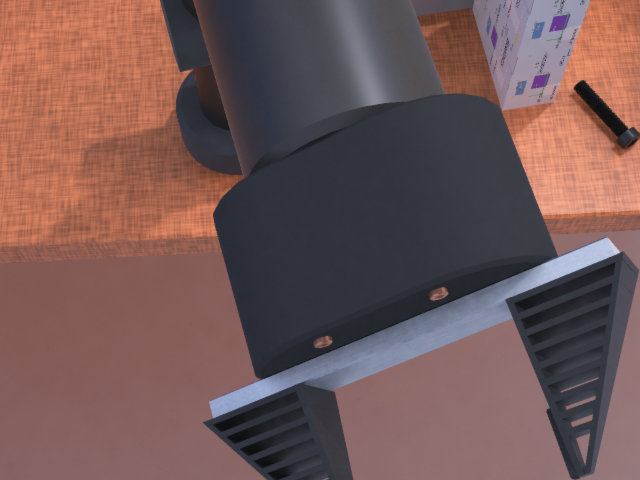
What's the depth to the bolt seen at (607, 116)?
about 74.8 cm

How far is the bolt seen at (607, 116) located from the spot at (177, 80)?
about 29.8 cm

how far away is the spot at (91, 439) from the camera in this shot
about 128.5 cm

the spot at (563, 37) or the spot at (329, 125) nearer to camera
the spot at (329, 125)

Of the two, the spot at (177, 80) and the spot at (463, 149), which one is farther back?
the spot at (177, 80)

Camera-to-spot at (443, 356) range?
about 132.5 cm

